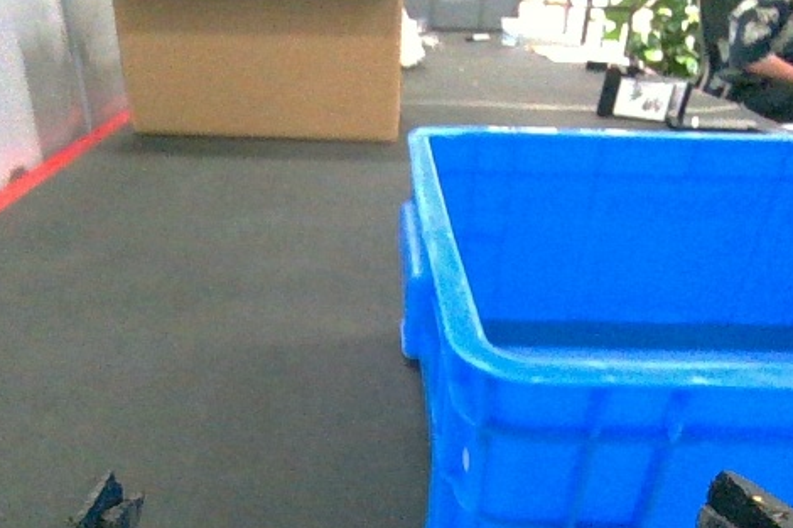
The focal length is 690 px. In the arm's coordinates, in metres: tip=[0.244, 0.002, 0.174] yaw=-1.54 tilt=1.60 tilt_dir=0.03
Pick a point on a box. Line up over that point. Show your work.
Box: pixel (648, 484)
Where the gripper would land: below the image
Error right in the image ~ 0.101 m
Error up in the image ~ 0.121 m
Image right, in the arm's axes = (cos(yaw), sin(yaw)) = (cos(-1.54), sin(-1.54)) = (0.031, -1.000)
Image up, in the arm's axes = (-sin(yaw), cos(yaw)) = (1.000, 0.031)
Move = error right * image right + error up * image up = 0.101 * (0.031, -1.000) + 0.121 * (1.000, 0.031) = (0.124, -0.097) m
New position = tip + move = (0.244, 0.002) + (0.124, -0.097) = (0.368, -0.095) m
Length of the move = sqrt(0.124**2 + (-0.097)**2) = 0.157 m
Already lined up (within 0.02 m)? 0.157 >= 0.02, so no
